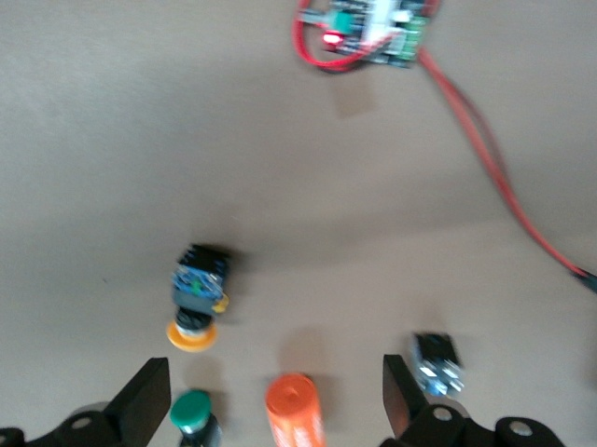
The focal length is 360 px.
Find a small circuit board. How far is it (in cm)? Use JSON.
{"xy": [355, 25], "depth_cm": 18.8}
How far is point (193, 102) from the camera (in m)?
0.228
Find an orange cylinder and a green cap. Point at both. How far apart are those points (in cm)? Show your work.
Orange cylinder: at (293, 407), depth ≈ 30.5 cm
Green cap: at (191, 409), depth ≈ 34.4 cm
Gap across the image ≈ 10.1 cm
Depth gap = 34.4 − 30.5 = 3.9 cm
Distance = √(gap across the image² + depth gap²) = √(10.1² + 3.9²) = 10.8 cm
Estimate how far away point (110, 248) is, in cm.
29.0
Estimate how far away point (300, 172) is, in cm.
24.2
